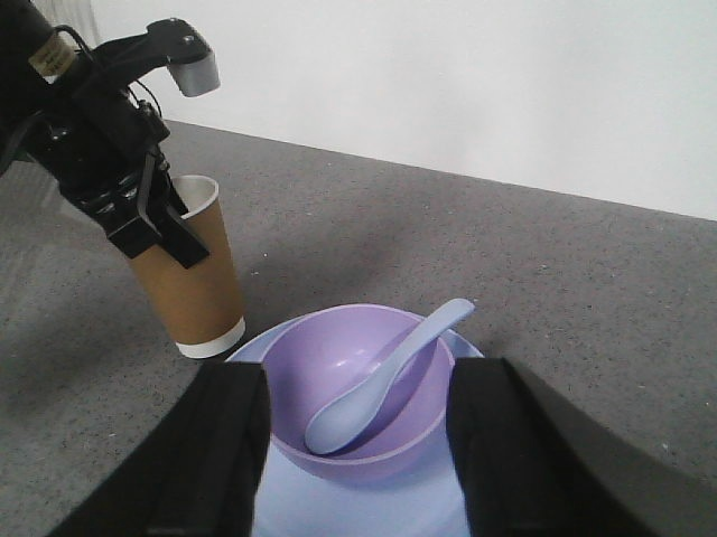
[request] How far into the scene is the tabletop near (560,291), counting from the camera, in millimeters?
[reply] I'd say 501 millimetres.
[request] Where along the depth axis is the spot at pixel (696,463), counting from the camera, in millimeters?
[reply] Around 355 millimetres.
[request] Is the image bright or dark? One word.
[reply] Bright
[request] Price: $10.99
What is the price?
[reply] $10.99
[request] is the spot at pixel (187,63) further away than 100 millimetres from cam
[reply] Yes.
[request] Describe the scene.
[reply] A purple bowl holding a pale blue spoon sits on a light blue plate on a dark grey surface. At the left, a black gripper is at a brown cup with a white rim and base. Dark gripper fingers show at the bottom edge, and a plain white wall is behind.
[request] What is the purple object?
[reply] A bowl
[request] Of the spot at pixel (271,26) and the spot at pixel (420,412), which sits deeper in the scene?
[reply] The spot at pixel (271,26) sits farther back.
